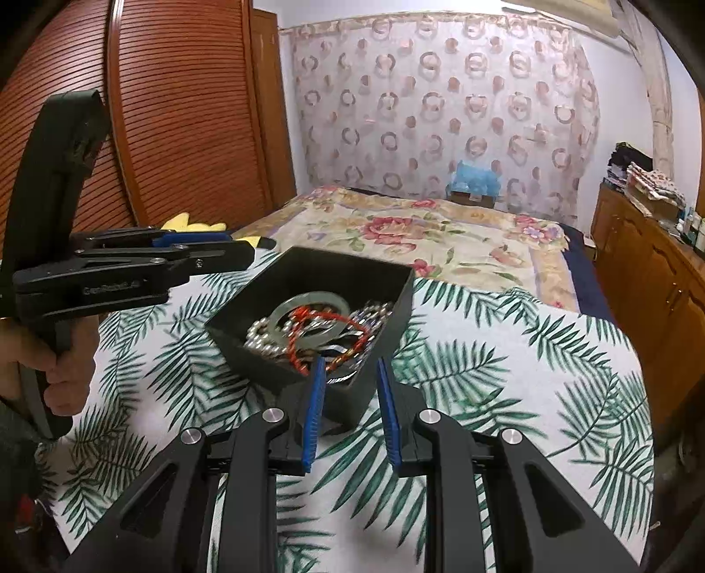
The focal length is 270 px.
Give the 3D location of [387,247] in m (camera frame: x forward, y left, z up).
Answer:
(0.957, -0.128, 0.178)

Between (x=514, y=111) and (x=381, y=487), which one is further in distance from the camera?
(x=514, y=111)

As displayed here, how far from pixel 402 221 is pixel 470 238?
30.7 centimetres

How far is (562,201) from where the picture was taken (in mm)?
1386

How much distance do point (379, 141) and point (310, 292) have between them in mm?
1926

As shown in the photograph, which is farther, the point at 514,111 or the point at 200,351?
the point at 514,111

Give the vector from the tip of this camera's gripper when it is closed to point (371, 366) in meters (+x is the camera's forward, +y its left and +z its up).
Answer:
(0.036, -0.011, -0.006)

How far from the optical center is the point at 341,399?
0.481 feet

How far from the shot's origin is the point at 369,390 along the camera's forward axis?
177 millimetres

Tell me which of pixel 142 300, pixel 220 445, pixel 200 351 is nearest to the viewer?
pixel 220 445

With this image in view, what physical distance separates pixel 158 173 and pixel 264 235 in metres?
0.502

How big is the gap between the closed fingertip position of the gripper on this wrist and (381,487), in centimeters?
8.6

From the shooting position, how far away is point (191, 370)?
0.734 feet

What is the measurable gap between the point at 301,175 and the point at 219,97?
1439 mm

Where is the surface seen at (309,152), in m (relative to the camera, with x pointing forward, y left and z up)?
(2.081, 0.358, 1.249)

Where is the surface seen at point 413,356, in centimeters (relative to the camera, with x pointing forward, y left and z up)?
(22.1, -5.3, -4.9)

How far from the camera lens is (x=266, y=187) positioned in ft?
4.257

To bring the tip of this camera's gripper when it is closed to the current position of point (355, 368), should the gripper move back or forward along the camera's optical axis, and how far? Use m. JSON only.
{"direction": "forward", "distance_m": 0.062}

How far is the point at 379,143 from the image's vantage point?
1803mm

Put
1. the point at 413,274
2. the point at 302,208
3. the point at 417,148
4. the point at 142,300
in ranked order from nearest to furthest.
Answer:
1. the point at 142,300
2. the point at 413,274
3. the point at 302,208
4. the point at 417,148

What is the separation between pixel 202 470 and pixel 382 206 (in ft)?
4.417

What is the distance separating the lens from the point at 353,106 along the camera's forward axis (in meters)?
1.682

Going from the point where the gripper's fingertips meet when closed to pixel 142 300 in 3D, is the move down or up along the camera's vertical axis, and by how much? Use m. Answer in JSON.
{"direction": "up", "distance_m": 0.035}

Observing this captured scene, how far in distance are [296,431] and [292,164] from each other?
2.485 m

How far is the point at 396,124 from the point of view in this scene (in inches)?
65.55

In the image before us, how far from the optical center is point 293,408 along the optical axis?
3.43 inches

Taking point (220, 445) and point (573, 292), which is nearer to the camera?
point (220, 445)
